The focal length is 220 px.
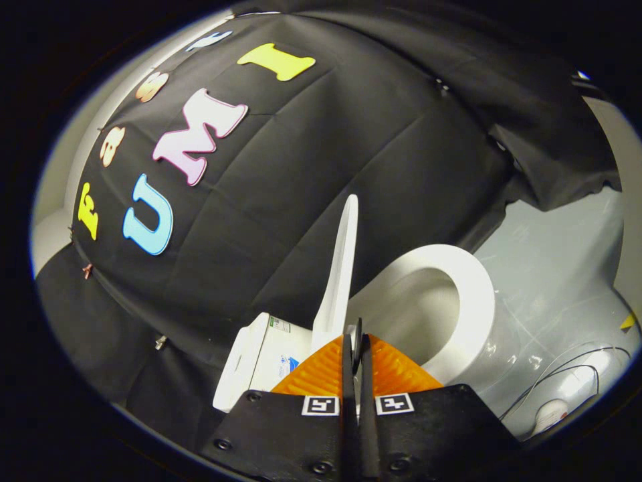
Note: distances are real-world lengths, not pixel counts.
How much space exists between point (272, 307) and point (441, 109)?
1098mm

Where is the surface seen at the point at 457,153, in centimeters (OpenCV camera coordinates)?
(48.9, -38.4, 63.7)

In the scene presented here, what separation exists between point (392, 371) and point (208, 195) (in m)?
0.801

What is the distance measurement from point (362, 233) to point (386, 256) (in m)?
0.139

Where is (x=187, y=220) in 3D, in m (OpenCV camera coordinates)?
(-0.515, -0.093, 0.727)

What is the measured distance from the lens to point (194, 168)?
2.177ft

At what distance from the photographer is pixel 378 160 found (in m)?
0.659

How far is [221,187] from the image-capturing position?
69.3cm

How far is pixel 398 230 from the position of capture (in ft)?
2.420

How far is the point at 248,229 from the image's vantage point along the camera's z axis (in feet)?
2.425

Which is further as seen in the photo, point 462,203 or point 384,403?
point 462,203

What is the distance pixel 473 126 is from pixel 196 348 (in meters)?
1.757

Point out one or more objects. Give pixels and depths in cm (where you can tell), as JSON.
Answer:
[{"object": "black cloth wall", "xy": [321, 154], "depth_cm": 65.7}, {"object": "uncovered bowl", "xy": [421, 314]}, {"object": "white seat ring", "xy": [478, 294]}, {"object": "glossy pale floor", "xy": [555, 268]}, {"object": "white toilet lid", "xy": [339, 268]}]

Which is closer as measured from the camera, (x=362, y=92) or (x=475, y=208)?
(x=362, y=92)

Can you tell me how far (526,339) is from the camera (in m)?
0.324

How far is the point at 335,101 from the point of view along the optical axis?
0.590m

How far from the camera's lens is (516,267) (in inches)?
19.40
